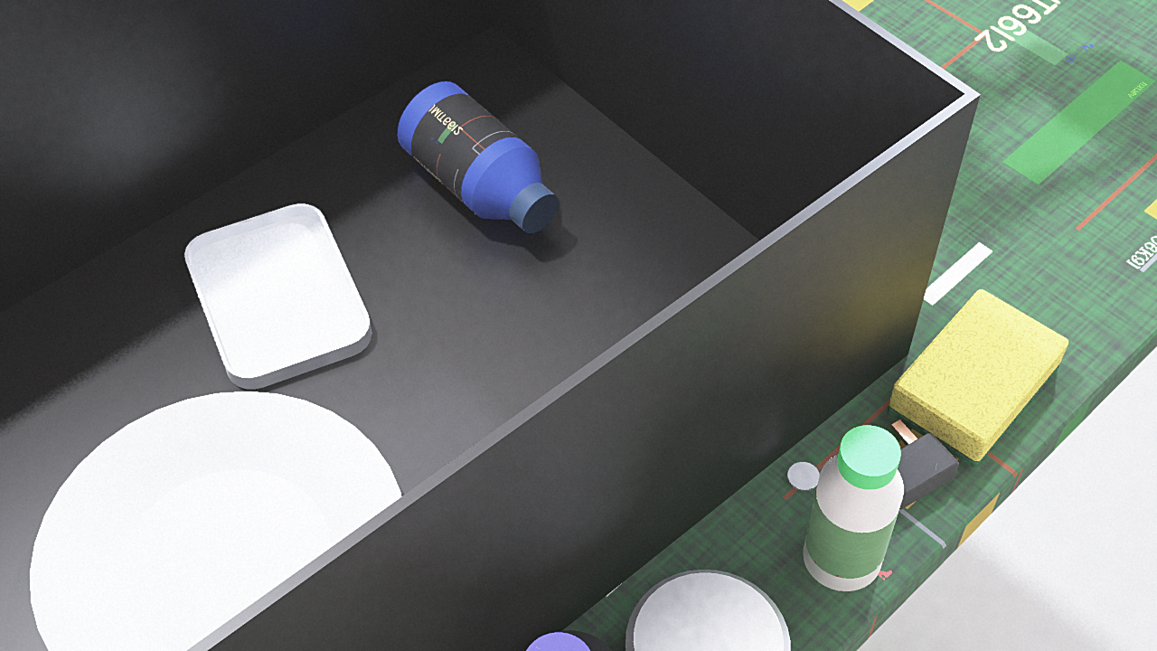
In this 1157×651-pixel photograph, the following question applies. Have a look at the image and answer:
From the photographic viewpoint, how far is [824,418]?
2.957ft

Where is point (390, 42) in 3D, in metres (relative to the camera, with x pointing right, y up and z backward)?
(-0.129, 0.194, -1.045)

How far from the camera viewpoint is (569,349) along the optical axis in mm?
934

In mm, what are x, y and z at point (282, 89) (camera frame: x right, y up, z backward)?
(-194, 155, -1003)

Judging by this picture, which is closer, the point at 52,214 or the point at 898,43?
the point at 898,43

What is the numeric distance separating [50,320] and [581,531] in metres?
0.40

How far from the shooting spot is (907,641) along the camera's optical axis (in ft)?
5.22

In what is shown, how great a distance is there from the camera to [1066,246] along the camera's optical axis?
0.98 metres

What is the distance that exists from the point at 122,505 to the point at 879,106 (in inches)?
18.64

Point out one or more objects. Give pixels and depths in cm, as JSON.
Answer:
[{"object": "bottle", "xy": [476, 157], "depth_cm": 96.0}, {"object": "sponge", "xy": [977, 377], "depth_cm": 88.7}]

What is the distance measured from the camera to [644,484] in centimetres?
77.6

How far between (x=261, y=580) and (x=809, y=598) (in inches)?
11.81

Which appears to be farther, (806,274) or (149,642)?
(149,642)

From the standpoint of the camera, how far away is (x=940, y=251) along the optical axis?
3.222 ft

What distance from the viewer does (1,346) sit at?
940 millimetres

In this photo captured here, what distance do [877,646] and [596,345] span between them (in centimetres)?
78.7

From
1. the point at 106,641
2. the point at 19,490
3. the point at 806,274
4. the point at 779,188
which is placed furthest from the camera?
the point at 779,188

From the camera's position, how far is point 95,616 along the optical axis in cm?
81.8
